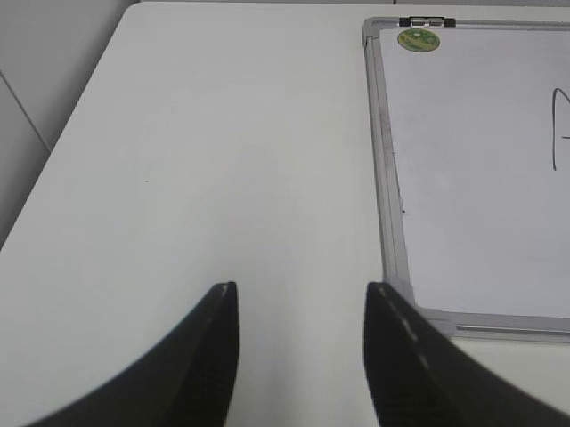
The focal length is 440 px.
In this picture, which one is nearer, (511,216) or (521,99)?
(511,216)

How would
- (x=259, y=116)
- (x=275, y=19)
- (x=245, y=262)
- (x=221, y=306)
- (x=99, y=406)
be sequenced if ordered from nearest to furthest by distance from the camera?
1. (x=99, y=406)
2. (x=221, y=306)
3. (x=245, y=262)
4. (x=259, y=116)
5. (x=275, y=19)

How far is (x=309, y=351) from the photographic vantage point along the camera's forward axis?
34.0 cm

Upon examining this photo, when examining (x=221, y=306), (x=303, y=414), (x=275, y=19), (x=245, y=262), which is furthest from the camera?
(x=275, y=19)

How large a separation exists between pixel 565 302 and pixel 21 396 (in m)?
0.424

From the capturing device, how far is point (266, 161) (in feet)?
1.533

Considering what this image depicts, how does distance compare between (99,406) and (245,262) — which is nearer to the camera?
(99,406)

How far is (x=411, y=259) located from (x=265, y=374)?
0.516 ft

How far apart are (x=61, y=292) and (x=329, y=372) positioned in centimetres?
23.3

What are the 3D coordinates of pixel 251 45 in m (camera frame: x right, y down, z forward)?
(-0.046, -0.210, 0.602)

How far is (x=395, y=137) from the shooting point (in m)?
0.479

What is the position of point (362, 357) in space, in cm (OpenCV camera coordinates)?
(6.0, 12.1, 33.7)

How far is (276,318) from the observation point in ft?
1.174

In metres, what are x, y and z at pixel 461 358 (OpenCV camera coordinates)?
(0.032, 0.029, 0.081)

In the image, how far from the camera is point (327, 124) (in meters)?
0.501

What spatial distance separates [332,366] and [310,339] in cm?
2.7

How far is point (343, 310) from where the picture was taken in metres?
0.361

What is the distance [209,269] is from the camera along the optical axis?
1.267 ft

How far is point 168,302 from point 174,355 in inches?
11.87

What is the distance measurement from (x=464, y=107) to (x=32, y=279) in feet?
1.560

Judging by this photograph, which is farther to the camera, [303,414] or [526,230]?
[526,230]

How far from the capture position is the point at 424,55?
571 mm

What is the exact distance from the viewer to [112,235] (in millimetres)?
410
